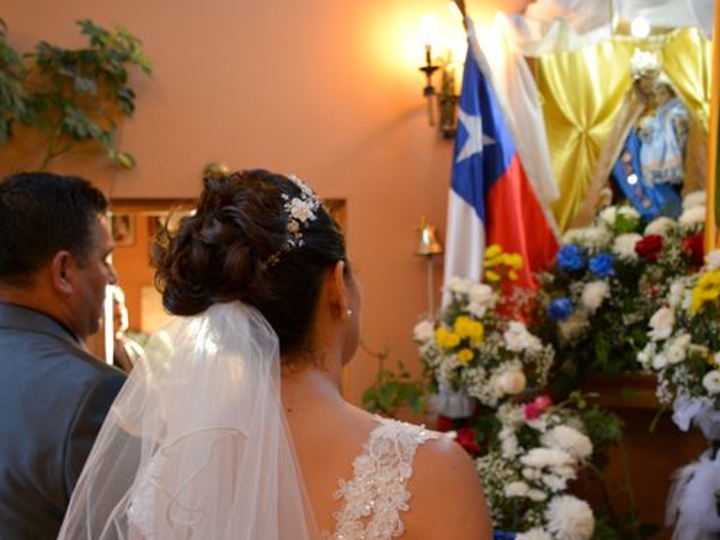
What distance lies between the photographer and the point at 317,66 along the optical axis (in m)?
4.25

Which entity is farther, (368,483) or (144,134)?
(144,134)

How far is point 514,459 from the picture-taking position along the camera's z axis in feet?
8.64

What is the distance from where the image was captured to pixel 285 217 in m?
1.29

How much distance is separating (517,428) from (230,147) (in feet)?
7.08

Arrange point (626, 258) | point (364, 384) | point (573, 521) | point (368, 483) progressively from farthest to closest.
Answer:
point (364, 384), point (626, 258), point (573, 521), point (368, 483)

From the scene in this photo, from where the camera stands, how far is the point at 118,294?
7.71ft

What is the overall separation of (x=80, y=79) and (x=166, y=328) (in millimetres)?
3066

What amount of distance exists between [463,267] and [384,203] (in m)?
0.62

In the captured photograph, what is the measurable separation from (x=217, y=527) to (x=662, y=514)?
2.96 meters

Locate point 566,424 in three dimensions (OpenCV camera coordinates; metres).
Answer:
(0.64, 0.47, 2.70)

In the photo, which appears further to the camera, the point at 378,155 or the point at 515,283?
the point at 378,155

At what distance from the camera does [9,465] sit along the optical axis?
5.43ft

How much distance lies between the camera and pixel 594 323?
342 centimetres

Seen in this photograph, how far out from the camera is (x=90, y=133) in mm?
4158

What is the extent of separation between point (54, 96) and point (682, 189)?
2.85 metres

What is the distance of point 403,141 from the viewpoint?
165 inches

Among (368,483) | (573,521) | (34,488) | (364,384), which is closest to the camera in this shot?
(368,483)

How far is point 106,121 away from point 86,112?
0.34 feet

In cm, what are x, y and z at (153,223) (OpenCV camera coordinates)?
(-160, -36, 693)

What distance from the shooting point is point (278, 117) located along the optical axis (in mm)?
4249

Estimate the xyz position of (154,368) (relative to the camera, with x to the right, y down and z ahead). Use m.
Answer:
(-0.32, 0.15, 1.38)

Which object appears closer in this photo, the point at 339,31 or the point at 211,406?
the point at 211,406
